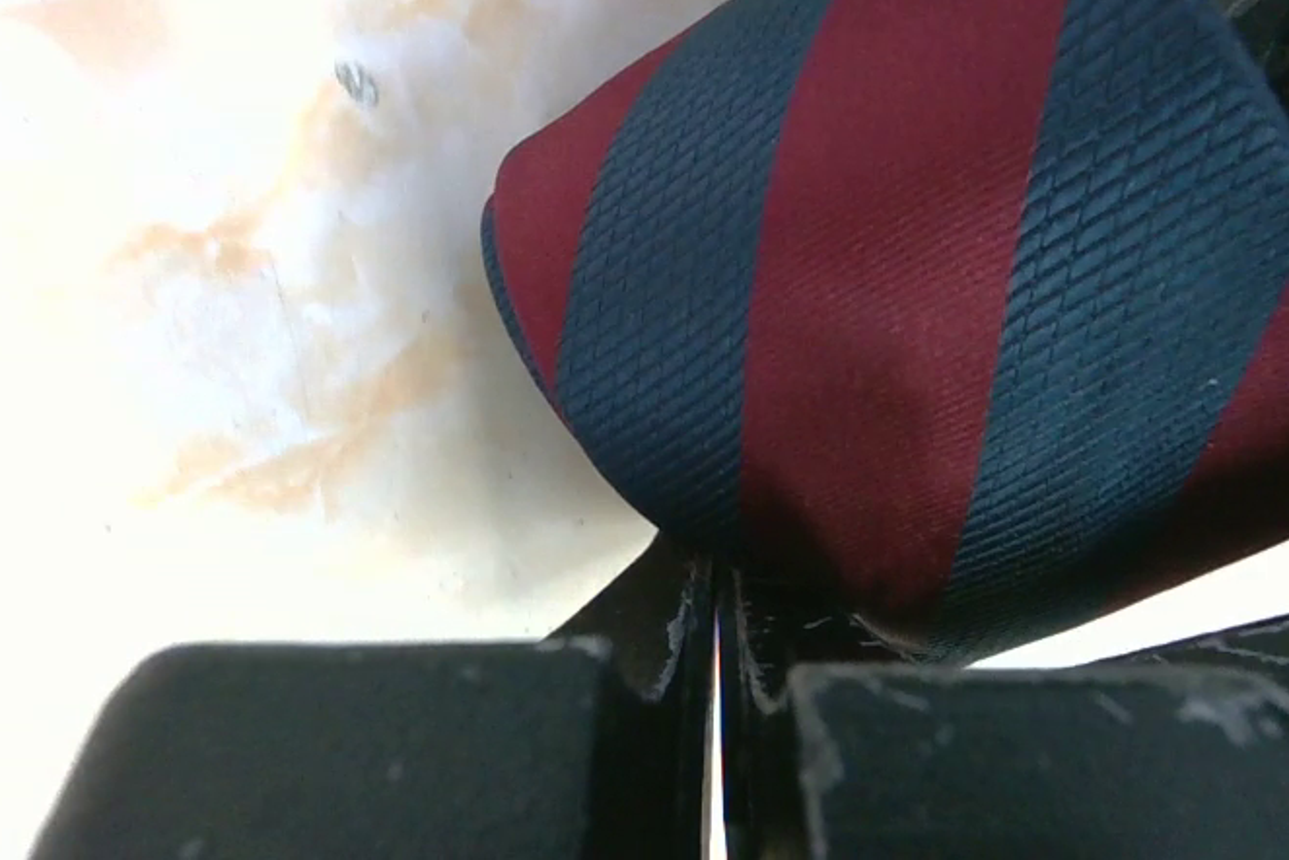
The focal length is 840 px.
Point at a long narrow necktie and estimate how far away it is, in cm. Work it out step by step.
Pixel: (928, 281)
Opposite edges: (611, 480), (1287, 122)
Span in pixels = sqrt((1287 - 611)**2 + (480 - 122)**2) = 765 px
True span ~ 7.2 cm
Depth = focal length * true span / span in pixels = 840 * 7.2 / 765 = 7.9 cm
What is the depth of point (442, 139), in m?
0.115
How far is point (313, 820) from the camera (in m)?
0.029
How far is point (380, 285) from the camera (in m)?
0.118
